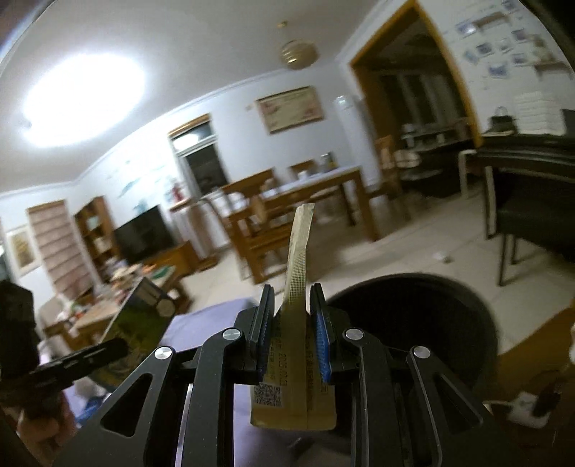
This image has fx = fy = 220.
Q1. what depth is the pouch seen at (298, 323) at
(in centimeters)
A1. 10 cm from the camera.

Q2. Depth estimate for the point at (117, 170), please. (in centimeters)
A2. The depth is 300 cm.

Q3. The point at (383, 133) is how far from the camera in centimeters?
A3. Roughly 316 cm.

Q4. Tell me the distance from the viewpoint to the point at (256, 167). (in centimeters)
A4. The camera is 341 cm from the point at (256, 167).

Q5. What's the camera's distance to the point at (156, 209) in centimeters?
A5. Looks like 302 cm.

